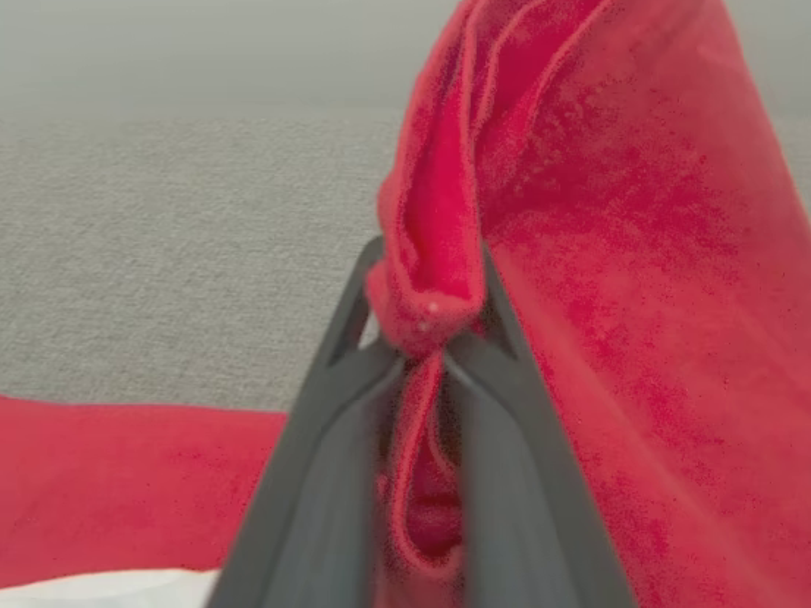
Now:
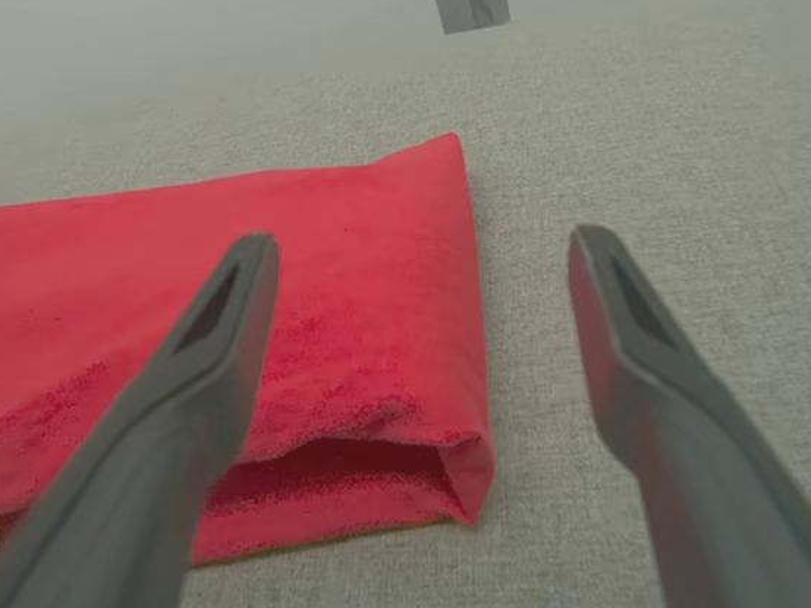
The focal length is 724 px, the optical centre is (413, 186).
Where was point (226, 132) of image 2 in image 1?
[277, 233]
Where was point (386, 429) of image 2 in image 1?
out of view
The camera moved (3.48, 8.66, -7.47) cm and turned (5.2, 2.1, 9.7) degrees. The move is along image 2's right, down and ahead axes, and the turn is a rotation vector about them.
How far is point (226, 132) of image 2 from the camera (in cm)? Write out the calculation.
In image 1: (277, 233)
Lens distortion: small
With the camera's turn undone = (277, 233) rotated by (-5.2, -2.1, -9.7) degrees = (263, 325)
Disparity in y = 325 − 132 = 193 px
Pixels from centre = 325 − 186 = 139 px
Depth = (focal length × move down − pixels from centre × move ahead) ÷ disparity = (724 × 8.66 − 139 × (-7.47)) ÷ 193 = (6269.84 − (-1038.33)) ÷ 193 = 7308.17 ÷ 193 = 37.9 cm
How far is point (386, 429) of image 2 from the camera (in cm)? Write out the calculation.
In image 1: out of view, so can't triangulate
Estimated depth ≈ 15.3 cm
